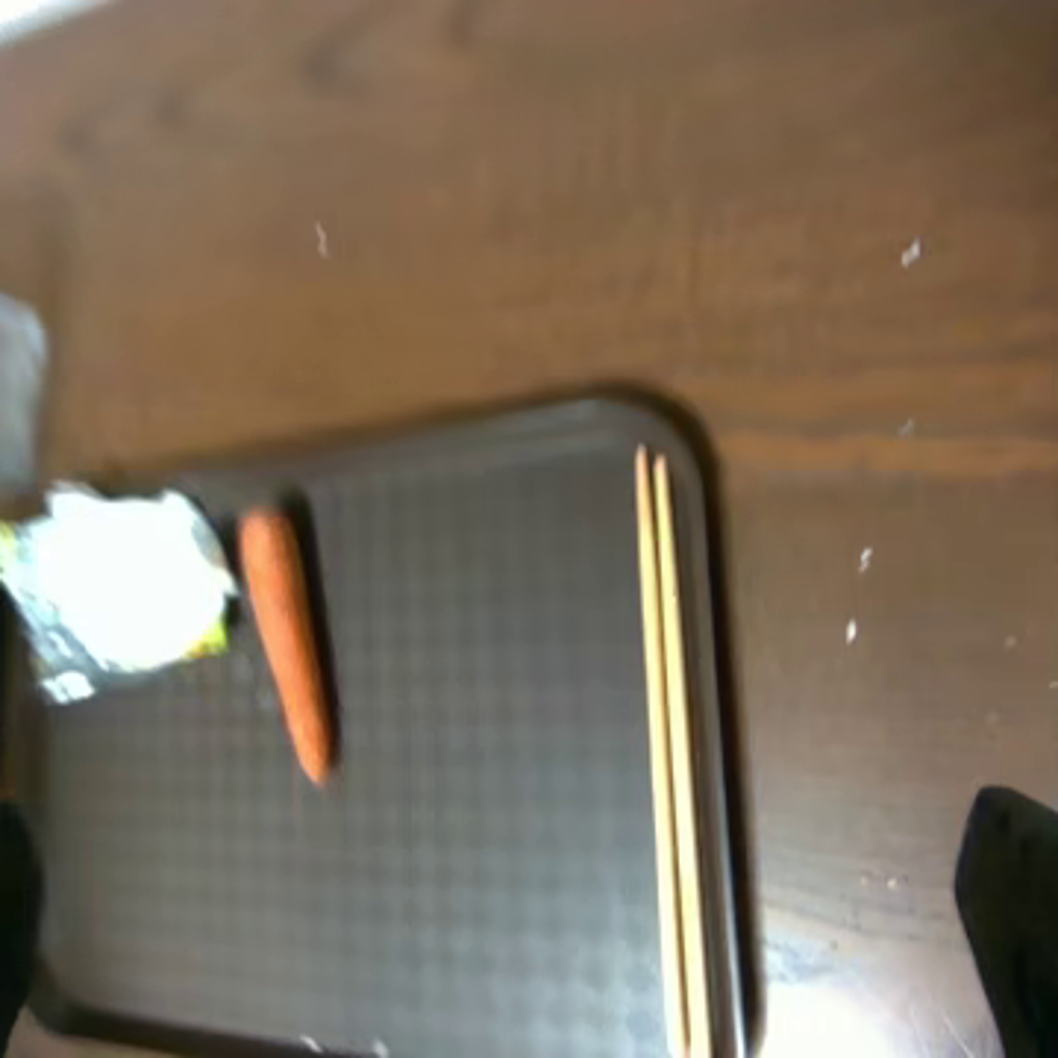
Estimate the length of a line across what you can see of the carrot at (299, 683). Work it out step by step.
True size ≈ 13.6 cm
Edge pixels: (259, 508), (322, 783)
Size in pixels = √((322 − 259)² + (783 − 508)²) = 282 px
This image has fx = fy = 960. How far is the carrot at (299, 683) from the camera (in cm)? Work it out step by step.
Depth = focal length × true size / size in pixels = 960 × 13.6 / 282 = 46.3 cm
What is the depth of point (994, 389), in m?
0.351
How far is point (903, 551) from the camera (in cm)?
35.9
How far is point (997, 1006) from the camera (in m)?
0.089
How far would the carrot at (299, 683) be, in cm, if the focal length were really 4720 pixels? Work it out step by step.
Depth = focal length × true size / size in pixels = 4720 × 13.6 / 282 = 227.6 cm
